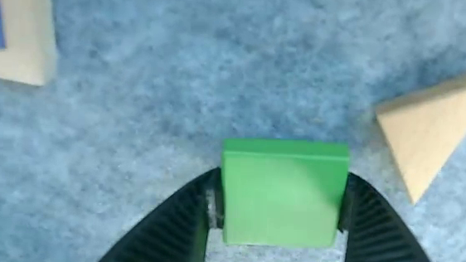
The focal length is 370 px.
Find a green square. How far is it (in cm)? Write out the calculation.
Position in the image: (279, 178)
Endpoints: (222, 190), (343, 196)
Apparent size = √((343 - 222)² + (196 - 190)²) = 121 px
True size ≈ 3.5 cm
Depth = focal length × true size / apparent size = 370 × 3.5 / 121 = 10.7 cm
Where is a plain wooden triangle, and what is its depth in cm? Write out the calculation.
Position in the image: (432, 132)
Endpoints: (403, 96), (462, 138)
Apparent size = √((462 - 403)² + (138 - 96)²) = 72 px
True size ≈ 2.1 cm
Depth = focal length × true size / apparent size = 370 × 2.1 / 72 = 10.8 cm
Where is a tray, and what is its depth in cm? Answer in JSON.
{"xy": [21, 37], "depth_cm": 10.5}
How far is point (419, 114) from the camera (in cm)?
10.7
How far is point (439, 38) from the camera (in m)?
0.10
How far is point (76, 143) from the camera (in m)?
0.13
